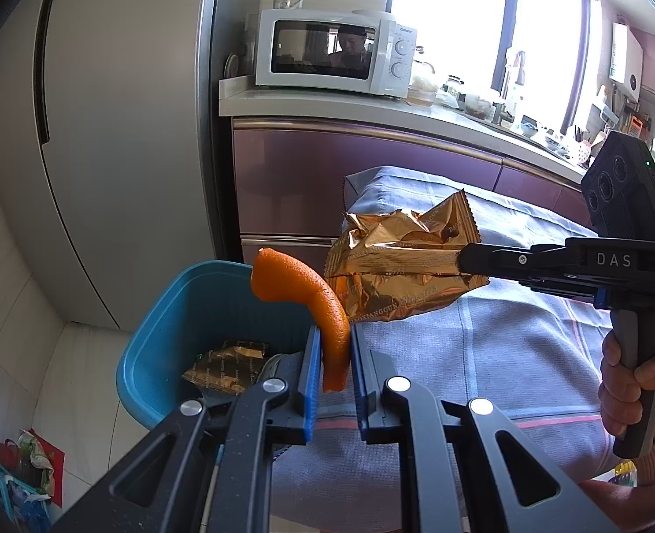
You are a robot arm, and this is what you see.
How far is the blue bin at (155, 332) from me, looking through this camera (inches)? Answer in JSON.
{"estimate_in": 9.3}

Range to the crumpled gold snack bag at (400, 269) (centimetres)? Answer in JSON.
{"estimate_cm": 16.2}

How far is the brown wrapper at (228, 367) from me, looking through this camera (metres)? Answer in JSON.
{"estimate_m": 0.310}

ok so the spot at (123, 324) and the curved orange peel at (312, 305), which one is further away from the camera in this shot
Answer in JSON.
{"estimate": "spot at (123, 324)"}

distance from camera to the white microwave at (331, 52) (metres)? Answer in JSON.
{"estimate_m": 0.575}

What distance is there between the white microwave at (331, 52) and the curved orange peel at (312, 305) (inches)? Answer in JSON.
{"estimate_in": 29.6}

